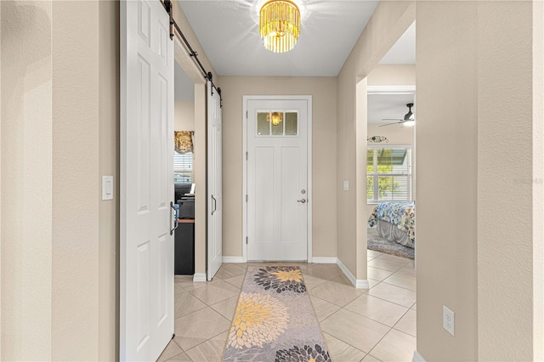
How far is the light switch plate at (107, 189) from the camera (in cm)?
125.6
